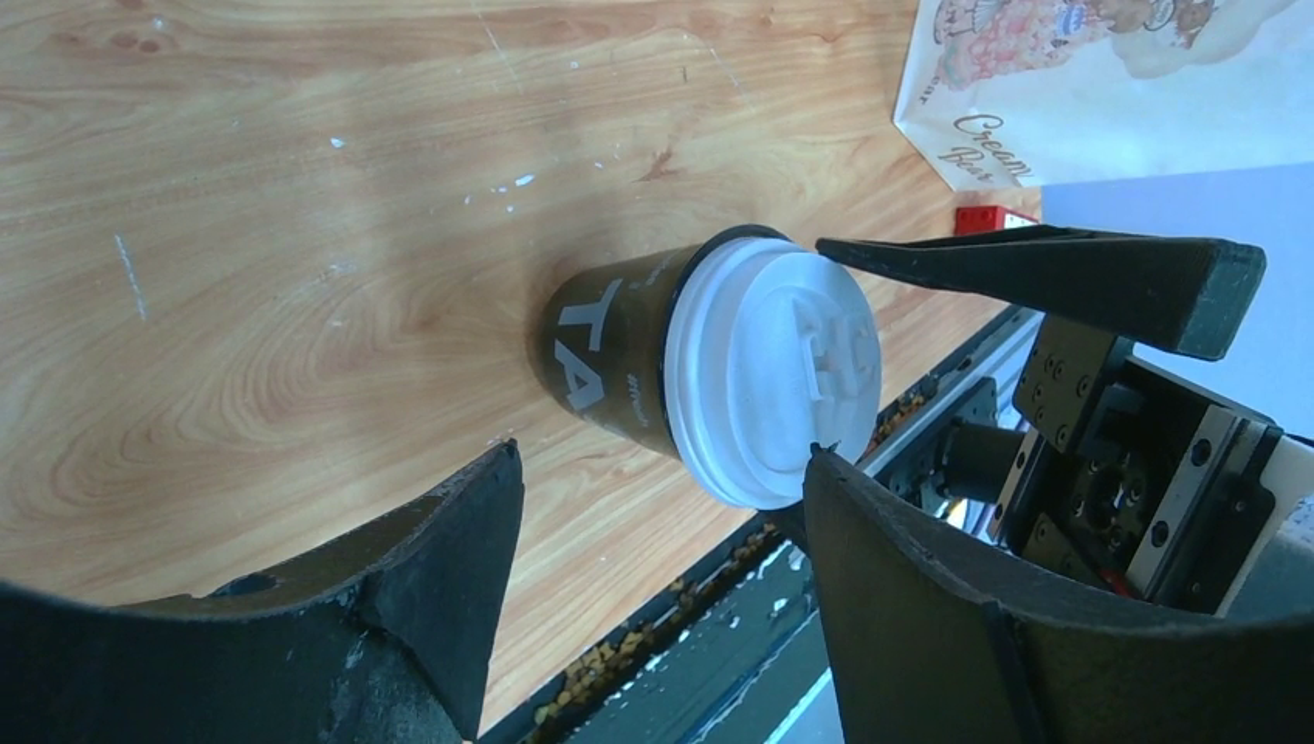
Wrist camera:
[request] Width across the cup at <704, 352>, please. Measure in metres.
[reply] Just about 0.079 metres.
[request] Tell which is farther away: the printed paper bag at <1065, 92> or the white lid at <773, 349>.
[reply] I think the printed paper bag.
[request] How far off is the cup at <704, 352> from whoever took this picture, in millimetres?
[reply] 196 millimetres.
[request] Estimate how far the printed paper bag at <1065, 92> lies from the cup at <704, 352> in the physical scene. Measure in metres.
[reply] approx 0.327 metres
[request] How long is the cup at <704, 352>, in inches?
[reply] Approximately 4.8 inches.
